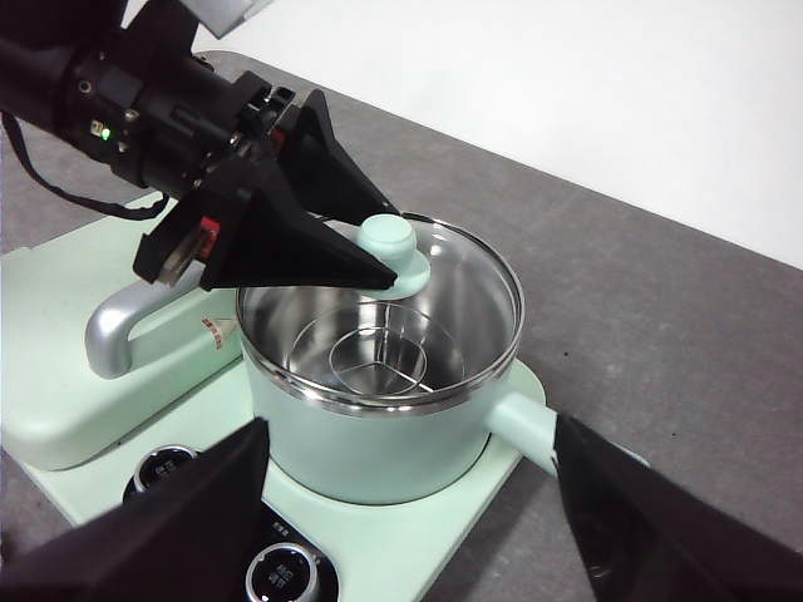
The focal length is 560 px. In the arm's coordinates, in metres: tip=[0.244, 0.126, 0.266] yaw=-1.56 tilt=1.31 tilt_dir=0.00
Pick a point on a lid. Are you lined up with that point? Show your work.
Lid: at (358, 351)
Where the gripper would land if it went straight down: below the picture
Offset right in the picture ~ -0.027 m
Offset up in the picture ~ 0.189 m
Picture right, in the arm's axes = (cos(yaw), sin(yaw)) = (cos(-1.56), sin(-1.56)) = (0.011, -1.000)
Picture up, in the arm's axes = (-sin(yaw), cos(yaw)) = (1.000, 0.011)
Move = offset right * picture right + offset up * picture up = -0.027 * (0.011, -1.000) + 0.189 * (1.000, 0.011) = (0.189, 0.029) m
Target = tip + move = (0.244, 0.126) + (0.189, 0.029) = (0.433, 0.155) m
Distance to move = sqrt(0.189**2 + 0.029**2) = 0.191 m
Lined up (within 0.02 m)? 0.191 >= 0.02, so no
